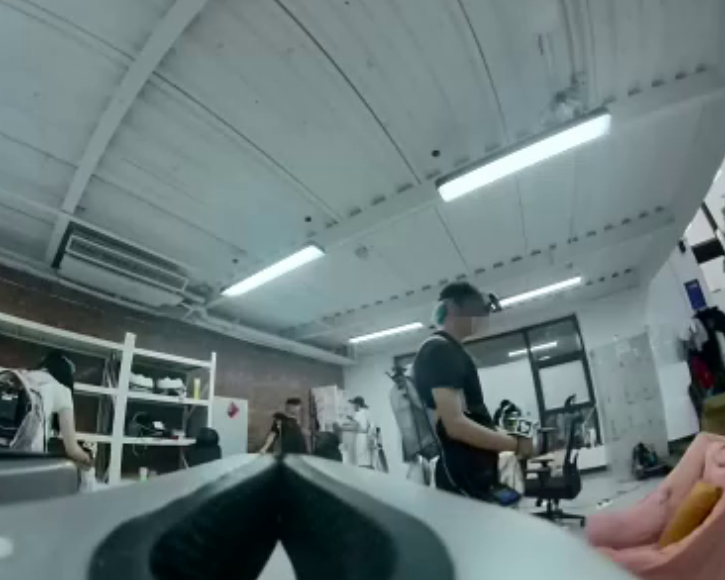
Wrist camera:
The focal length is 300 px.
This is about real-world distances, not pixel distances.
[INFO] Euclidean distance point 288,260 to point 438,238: 1.63 meters
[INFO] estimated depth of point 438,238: 3.17 meters
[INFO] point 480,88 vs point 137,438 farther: Point 137,438
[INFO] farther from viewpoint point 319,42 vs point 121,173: Point 121,173
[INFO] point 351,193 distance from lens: 2.37 meters
